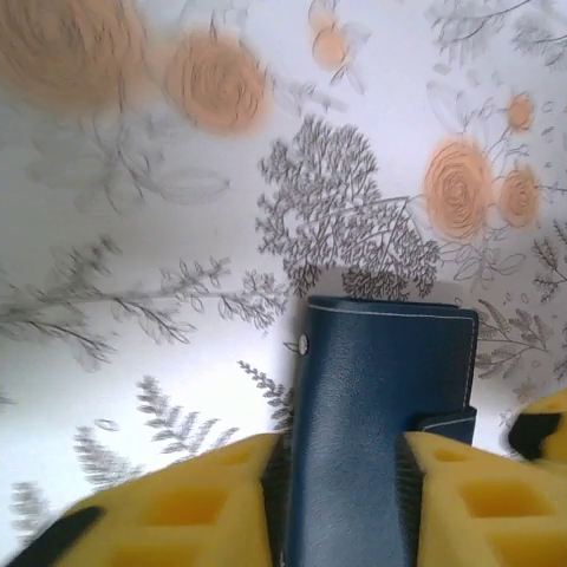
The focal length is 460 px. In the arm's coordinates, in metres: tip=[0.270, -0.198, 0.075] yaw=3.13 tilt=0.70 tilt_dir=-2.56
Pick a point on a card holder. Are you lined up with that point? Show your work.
Card holder: at (385, 366)
Spot straight below the gripper: (230, 382)
Error right in the picture ≈ 0.048 m
Error up in the picture ≈ 0.002 m
Picture right, in the arm's axes = (cos(yaw), sin(yaw)) = (cos(3.13), sin(3.13)) = (-1.000, 0.012)
Picture up, in the arm's axes = (-sin(yaw), cos(yaw)) = (-0.012, -1.000)
Move = error right × picture right + error up × picture up = 0.048 × (-1.000, 0.012) + 0.002 × (-0.012, -1.000) = (-0.048, -0.001) m
Target = tip + move = (0.270, -0.198) + (-0.048, -0.001) = (0.222, -0.199) m
Distance to move = √((-0.048)² + (-0.001)²) = 0.048 m
Lined up (within 0.02 m)? 0.048 ≥ 0.02, so no
